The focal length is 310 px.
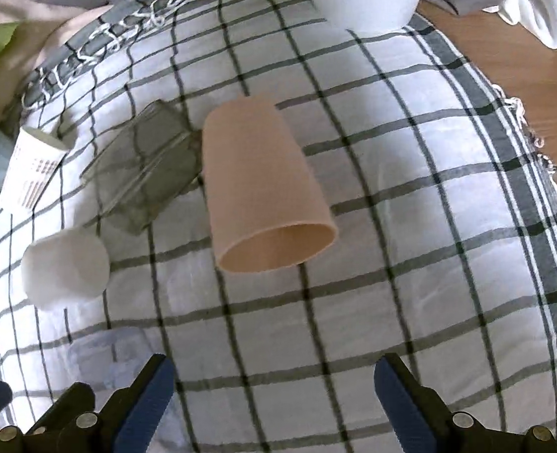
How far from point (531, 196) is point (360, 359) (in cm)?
19.3

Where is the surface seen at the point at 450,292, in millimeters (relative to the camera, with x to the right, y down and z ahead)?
(119, 41, 185)

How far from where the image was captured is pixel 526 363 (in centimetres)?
15.6

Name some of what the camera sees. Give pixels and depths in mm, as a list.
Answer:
- pink cup [265, 192]: 158 mm

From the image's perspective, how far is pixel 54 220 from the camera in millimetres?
280

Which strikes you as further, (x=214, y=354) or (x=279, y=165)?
(x=214, y=354)

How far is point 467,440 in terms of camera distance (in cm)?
5.4

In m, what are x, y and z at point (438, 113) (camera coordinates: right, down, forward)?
(0.133, -0.100, 0.222)

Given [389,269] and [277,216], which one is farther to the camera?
[389,269]

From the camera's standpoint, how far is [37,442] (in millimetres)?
52

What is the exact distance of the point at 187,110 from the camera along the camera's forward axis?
27.4 centimetres

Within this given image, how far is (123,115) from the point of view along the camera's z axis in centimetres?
29.4

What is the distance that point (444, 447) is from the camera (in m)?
0.055

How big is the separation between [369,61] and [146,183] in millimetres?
220

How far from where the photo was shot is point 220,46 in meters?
0.292

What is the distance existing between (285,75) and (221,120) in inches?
4.22

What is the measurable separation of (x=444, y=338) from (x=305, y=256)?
0.373 feet

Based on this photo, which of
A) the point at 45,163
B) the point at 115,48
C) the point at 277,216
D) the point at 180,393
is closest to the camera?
the point at 277,216
